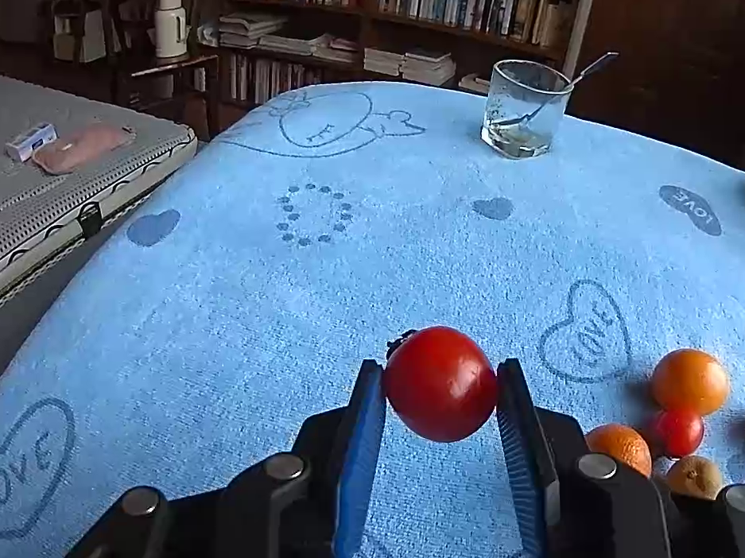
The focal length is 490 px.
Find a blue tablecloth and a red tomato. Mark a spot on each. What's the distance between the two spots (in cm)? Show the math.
Blue tablecloth: at (303, 297), depth ≈ 25.7 cm
Red tomato: at (440, 381), depth ≈ 11.2 cm
Difference across the image ≈ 7.4 cm
Depth difference = 25.7 − 11.2 = 14.5 cm
Distance = √(difference across the image² + depth difference²) = √(7.4² + 14.5²) = 16.3 cm
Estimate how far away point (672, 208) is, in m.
0.422
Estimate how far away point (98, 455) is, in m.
0.157
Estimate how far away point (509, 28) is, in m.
1.769
